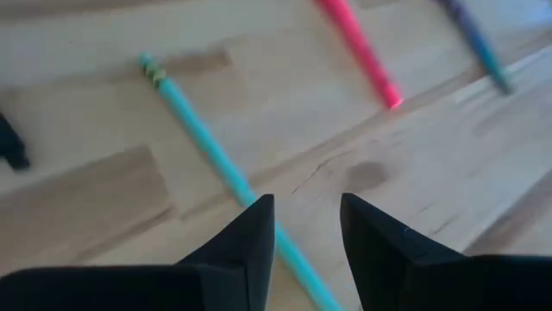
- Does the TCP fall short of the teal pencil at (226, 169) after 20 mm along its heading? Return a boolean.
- True
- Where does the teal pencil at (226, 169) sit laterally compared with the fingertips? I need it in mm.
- 38 mm to the left
